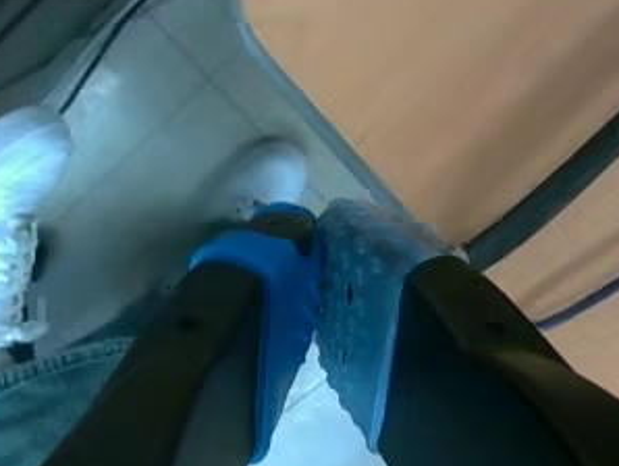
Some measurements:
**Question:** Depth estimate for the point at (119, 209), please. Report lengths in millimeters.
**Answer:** Maybe 1141 millimeters.

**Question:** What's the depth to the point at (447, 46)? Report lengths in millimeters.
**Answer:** Its depth is about 353 millimeters.

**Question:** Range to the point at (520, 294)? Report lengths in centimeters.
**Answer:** Around 39.2 centimeters.

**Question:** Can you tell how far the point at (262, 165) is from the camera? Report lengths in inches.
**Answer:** I'd say 42.3 inches.

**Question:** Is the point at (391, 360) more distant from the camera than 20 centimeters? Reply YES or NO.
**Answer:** NO

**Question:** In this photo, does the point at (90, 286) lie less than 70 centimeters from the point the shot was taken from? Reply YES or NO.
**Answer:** NO

